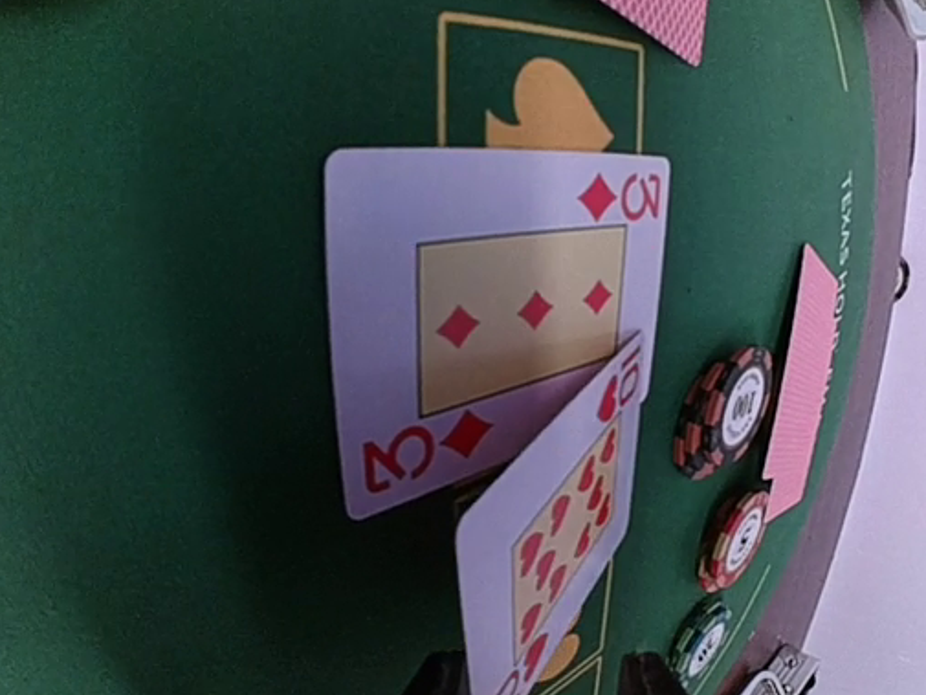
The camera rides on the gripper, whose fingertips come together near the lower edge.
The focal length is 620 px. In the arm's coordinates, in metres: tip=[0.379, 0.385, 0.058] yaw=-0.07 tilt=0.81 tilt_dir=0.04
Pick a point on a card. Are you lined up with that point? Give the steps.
Card: at (492, 274)
Spot straight below the gripper: (406, 581)
Offset right in the picture ≈ 0.024 m
Offset up in the picture ≈ 0.058 m
Picture right, in the arm's axes = (cos(yaw), sin(yaw)) = (cos(-0.07), sin(-0.07)) = (0.998, -0.070)
Picture up, in the arm's axes = (-sin(yaw), cos(yaw)) = (0.070, 0.998)
Move = offset right · picture right + offset up · picture up = 0.024 · (0.998, -0.070) + 0.058 · (0.070, 0.998) = (0.028, 0.056) m
Goal = tip + move = (0.379, 0.385) + (0.028, 0.056) = (0.407, 0.441) m
Distance to move = √(0.028² + 0.056²) = 0.063 m
Lined up (within 0.02 m)? 0.063 ≥ 0.02, so no
